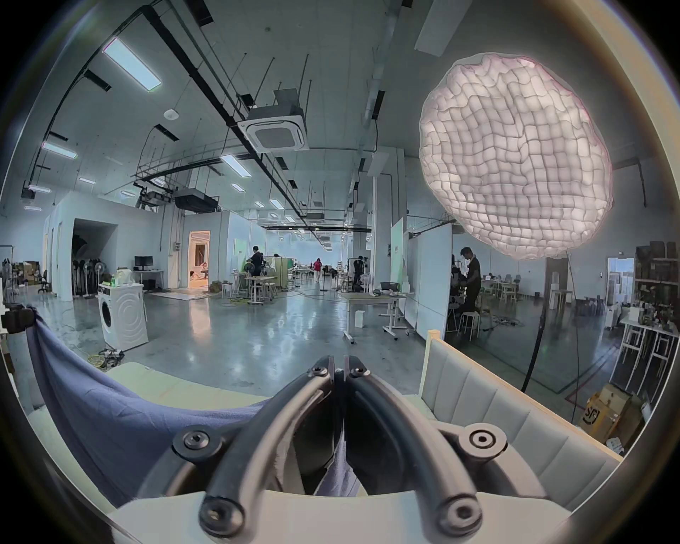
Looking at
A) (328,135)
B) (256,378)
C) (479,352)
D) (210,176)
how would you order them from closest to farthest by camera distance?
(256,378) < (479,352) < (328,135) < (210,176)

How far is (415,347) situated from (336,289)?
14.852ft

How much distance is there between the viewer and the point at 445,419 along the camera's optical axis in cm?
65.6

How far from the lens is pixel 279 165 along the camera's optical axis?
22.582 ft

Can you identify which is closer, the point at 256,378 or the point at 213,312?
the point at 256,378

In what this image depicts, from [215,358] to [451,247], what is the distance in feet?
10.808

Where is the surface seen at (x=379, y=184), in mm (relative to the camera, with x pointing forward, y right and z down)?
(5854, 1242, -2743)

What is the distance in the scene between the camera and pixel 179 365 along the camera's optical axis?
1667 mm

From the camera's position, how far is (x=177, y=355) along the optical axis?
6.183ft

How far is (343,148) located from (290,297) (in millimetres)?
5301

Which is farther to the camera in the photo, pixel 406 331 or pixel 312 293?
pixel 312 293

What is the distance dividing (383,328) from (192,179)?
26.713 ft

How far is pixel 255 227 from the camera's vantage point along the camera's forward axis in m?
7.067

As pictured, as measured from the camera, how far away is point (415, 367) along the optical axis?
2135 mm

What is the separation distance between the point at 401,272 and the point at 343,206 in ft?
16.187

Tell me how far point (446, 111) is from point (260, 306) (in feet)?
17.725

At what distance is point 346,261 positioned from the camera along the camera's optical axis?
731.5 cm

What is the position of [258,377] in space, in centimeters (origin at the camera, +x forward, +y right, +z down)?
(182.8, -86.2, 111.7)

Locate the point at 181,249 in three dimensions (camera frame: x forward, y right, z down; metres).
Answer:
(6.160, -6.127, -0.887)

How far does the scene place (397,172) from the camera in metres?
5.858

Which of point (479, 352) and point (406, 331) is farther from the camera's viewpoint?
point (406, 331)

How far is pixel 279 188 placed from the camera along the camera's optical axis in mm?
6203

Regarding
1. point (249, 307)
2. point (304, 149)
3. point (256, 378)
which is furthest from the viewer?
point (249, 307)
